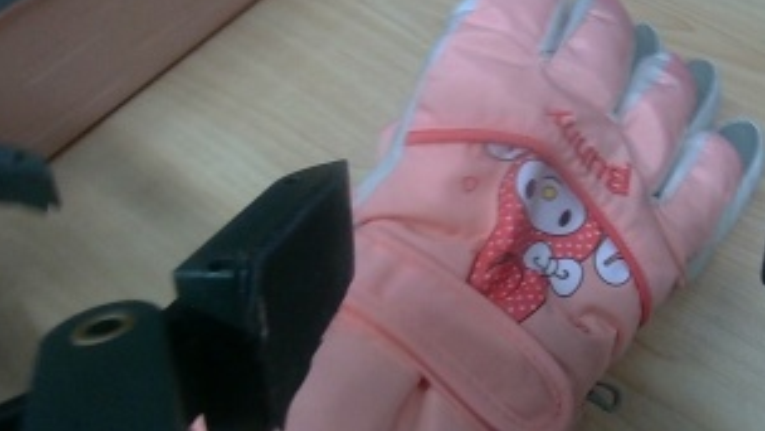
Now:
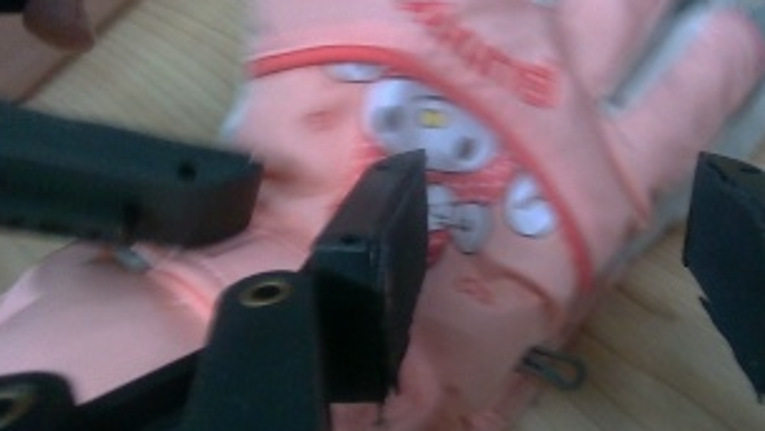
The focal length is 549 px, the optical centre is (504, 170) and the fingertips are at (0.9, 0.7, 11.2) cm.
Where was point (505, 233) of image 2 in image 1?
[592, 282]
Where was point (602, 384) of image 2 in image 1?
[624, 411]
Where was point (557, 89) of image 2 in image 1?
[630, 182]
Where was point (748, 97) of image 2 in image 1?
[733, 194]
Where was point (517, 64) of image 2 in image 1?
[606, 162]
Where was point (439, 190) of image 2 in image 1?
[544, 247]
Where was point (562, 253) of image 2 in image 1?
[633, 298]
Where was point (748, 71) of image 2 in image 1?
[735, 176]
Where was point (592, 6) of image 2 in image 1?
[641, 125]
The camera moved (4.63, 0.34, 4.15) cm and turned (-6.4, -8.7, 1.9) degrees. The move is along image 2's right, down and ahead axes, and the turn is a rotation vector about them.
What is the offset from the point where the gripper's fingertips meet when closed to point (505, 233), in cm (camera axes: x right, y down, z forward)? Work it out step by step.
Same point in image 1: (592, 282)
Lens distortion: small
Without the rotation = (592, 282) rotated by (6.4, 8.7, -1.9) degrees = (681, 218)
Parallax in x = 681 − 505 = 176 px
Pixels from centre = 681 − 504 = 177 px
Depth = (focal length × move right − pixels from centre × move ahead) ÷ parallax = (549 × 4.63 − 177 × 4.15) ÷ 176 = (2541.87 − 734.55) ÷ 176 = 1807.32 ÷ 176 = 10.3 cm
Right of the camera = (x − centre x) × depth ÷ focal length = (505 − 504) × 10.3 ÷ 549 = 0.0 cm
Down from the camera = (y − centre y) × depth ÷ focal length = (233 − 170) × 10.3 ÷ 549 = 1.2 cm
Offset = (right, down, depth) − fingertips = (0.0, 1.2, 10.3) − (0.9, 0.7, 11.2) = (-0.9, 0.5, -0.9) cm
Is that point where the fingertips would close? yes
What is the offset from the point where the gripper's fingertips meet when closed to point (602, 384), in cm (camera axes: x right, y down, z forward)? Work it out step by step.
Same point in image 1: (624, 411)
Lens distortion: small
Without the rotation = (624, 411) rotated by (6.4, 8.7, -1.9) degrees = (715, 345)
Parallax in x = 715 − 602 = 113 px
Pixels from centre = 715 − 504 = 211 px
Depth = (focal length × move right − pixels from centre × move ahead) ÷ parallax = (549 × 4.63 − 211 × 4.15) ÷ 113 = (2541.87 − 875.65) ÷ 113 = 1666.22 ÷ 113 = 14.7 cm
Right of the camera = (x − centre x) × depth ÷ focal length = (602 − 504) × 14.7 ÷ 549 = 2.6 cm
Down from the camera = (y − centre y) × depth ÷ focal length = (384 − 170) × 14.7 ÷ 549 = 5.7 cm
Offset = (right, down, depth) − fingertips = (2.6, 5.7, 14.7) − (0.9, 0.7, 11.2) = (1.7, 5.0, 3.5) cm
Is that point where the fingertips would close? no
